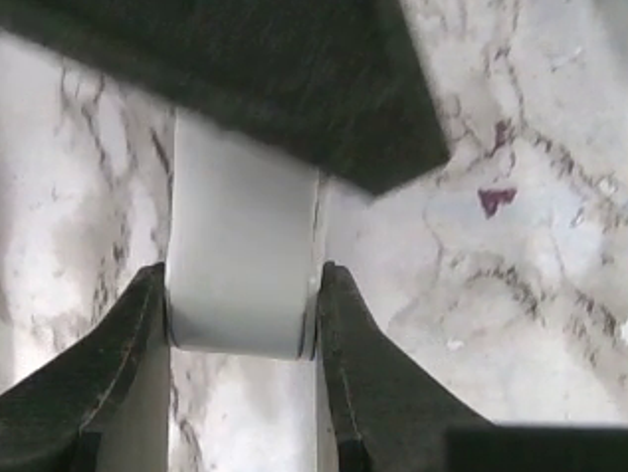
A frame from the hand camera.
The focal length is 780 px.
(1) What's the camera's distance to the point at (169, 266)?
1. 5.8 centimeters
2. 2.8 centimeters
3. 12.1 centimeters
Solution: 3.
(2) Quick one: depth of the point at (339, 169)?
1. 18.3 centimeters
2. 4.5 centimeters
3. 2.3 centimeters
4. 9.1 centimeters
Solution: 4.
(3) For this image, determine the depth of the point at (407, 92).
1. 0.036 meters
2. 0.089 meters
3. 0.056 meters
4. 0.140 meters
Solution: 2.
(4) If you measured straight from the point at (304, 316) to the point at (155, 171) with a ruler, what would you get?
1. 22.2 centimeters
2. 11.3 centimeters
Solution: 2.
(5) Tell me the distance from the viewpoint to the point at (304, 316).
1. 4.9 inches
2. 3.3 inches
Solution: 1.
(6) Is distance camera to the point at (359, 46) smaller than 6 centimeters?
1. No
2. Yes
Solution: 1.
